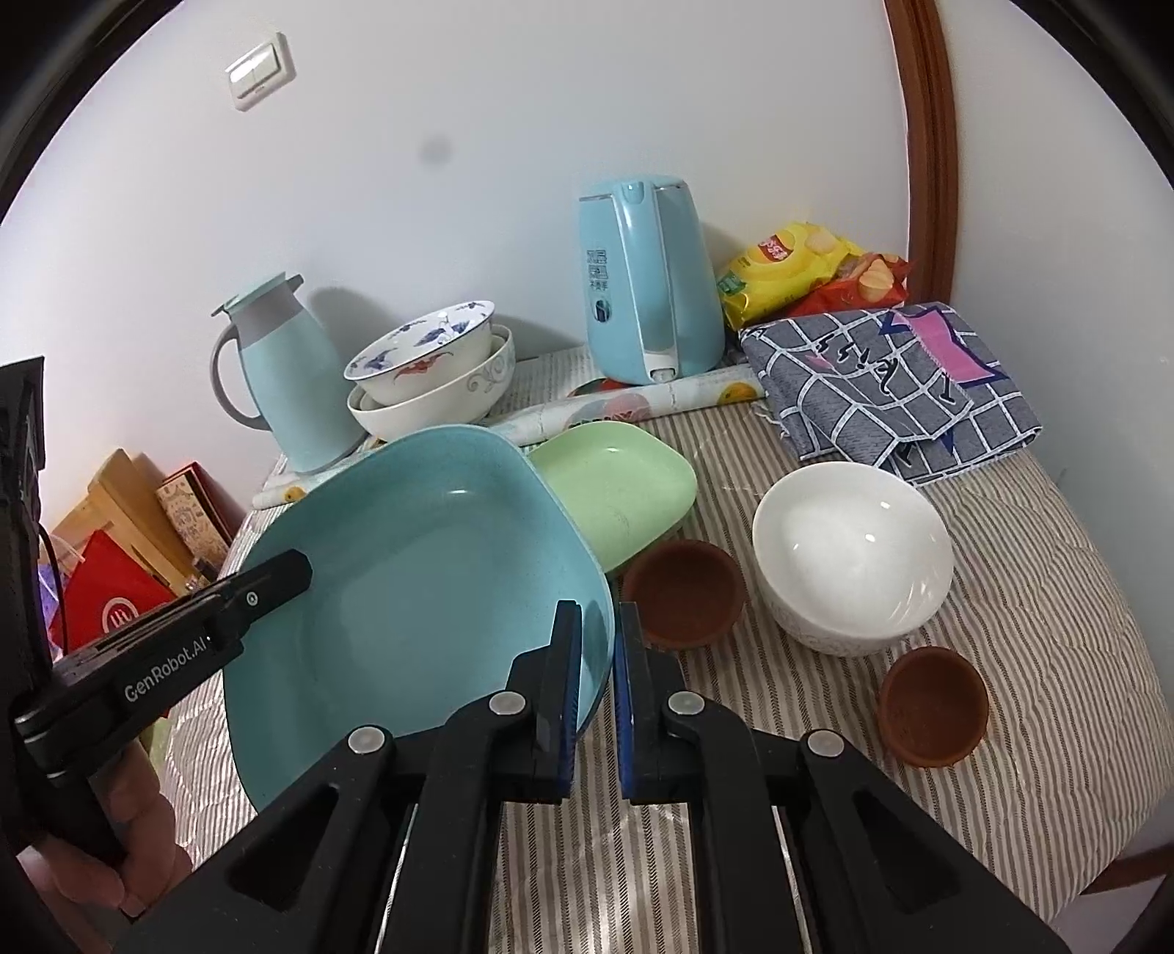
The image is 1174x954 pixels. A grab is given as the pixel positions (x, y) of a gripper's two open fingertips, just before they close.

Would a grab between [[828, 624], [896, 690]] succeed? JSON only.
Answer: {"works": false, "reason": "off_balance"}

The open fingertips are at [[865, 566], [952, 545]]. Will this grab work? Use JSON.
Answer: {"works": true}

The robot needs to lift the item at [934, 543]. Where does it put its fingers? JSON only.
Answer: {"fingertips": [[860, 612], [862, 705]]}

